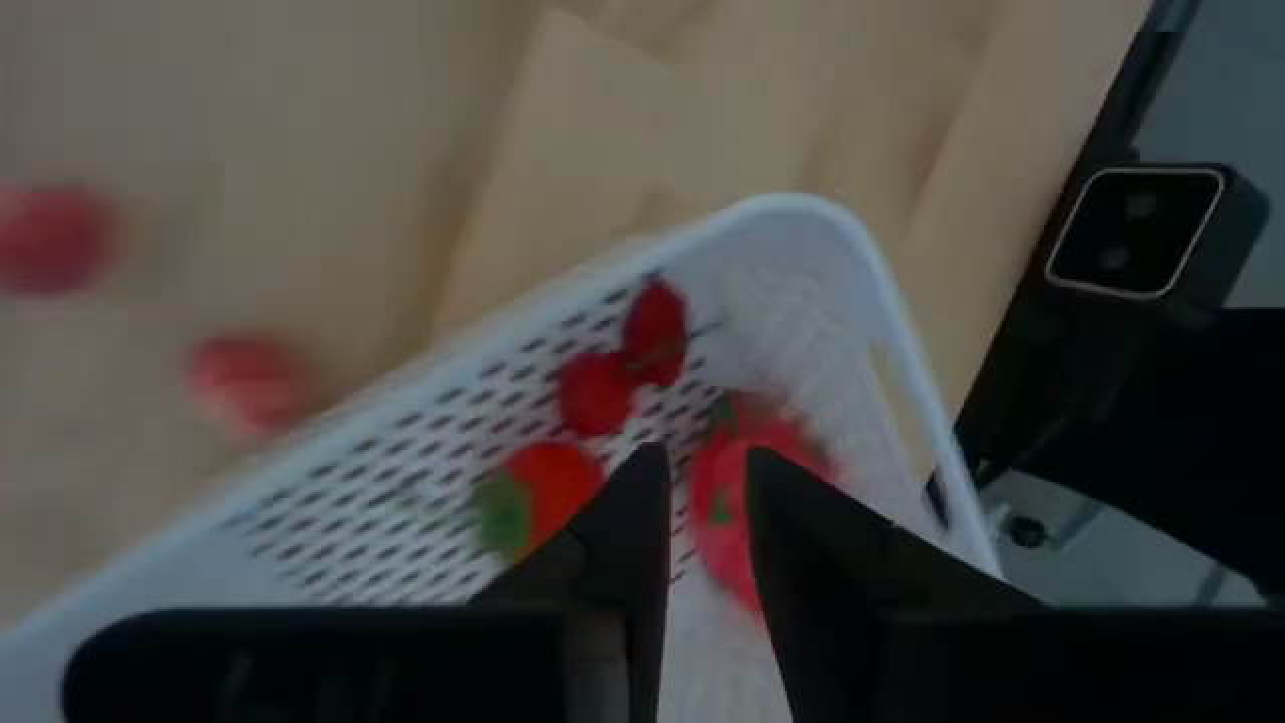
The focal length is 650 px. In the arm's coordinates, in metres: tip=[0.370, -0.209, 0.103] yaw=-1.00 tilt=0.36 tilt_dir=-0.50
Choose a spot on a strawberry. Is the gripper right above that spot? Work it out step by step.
Strawberry: at (653, 338)
Spot straight below the gripper: (588, 384)
Gap right in the picture ~ 0.022 m
Gap up in the picture ~ 0.012 m
Picture right, in the arm's axes = (cos(yaw), sin(yaw)) = (cos(-1.00), sin(-1.00)) = (0.540, -0.841)
Picture up, in the arm's axes = (-sin(yaw), cos(yaw)) = (0.841, 0.540)
Move = gap right * picture right + gap up * picture up = 0.022 * (0.540, -0.841) + 0.012 * (0.841, 0.540) = (0.022, -0.012) m
Goal = tip + move = (0.370, -0.209) + (0.022, -0.012) = (0.392, -0.221) m
Length of the move = sqrt(0.022**2 + (-0.012)**2) = 0.025 m
Lined up (within 0.02 m)? 0.025 >= 0.02, so no
